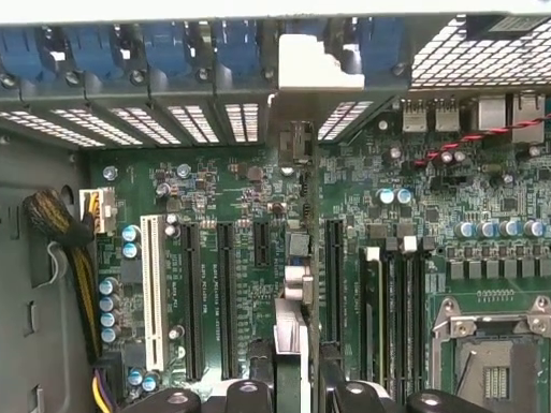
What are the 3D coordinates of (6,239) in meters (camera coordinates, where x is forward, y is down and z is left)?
(0.166, 0.013, 0.108)

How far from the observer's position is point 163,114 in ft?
0.514

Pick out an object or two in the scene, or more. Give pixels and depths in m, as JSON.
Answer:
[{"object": "bare processor socket", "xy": [494, 367], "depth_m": 0.244}, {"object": "motherboard", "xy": [430, 196], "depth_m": 0.245}, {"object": "gpu", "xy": [288, 406], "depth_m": 0.127}]

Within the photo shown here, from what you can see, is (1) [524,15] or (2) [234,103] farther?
(2) [234,103]

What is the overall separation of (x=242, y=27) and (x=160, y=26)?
0.072 ft

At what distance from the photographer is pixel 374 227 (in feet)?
0.785

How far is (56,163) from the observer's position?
0.210 m

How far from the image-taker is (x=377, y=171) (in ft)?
0.800

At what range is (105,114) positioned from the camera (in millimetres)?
153

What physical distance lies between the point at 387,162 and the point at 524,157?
7.9cm

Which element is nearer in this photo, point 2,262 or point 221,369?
point 2,262

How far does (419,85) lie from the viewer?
204 millimetres

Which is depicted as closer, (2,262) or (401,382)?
(2,262)

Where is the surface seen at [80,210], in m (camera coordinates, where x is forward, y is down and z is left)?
(0.234, 0.002, 0.109)

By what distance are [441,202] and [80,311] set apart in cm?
21.3

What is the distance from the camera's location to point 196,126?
18.2 centimetres

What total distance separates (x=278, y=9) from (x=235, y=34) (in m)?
0.026

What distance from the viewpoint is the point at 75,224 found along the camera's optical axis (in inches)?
7.00
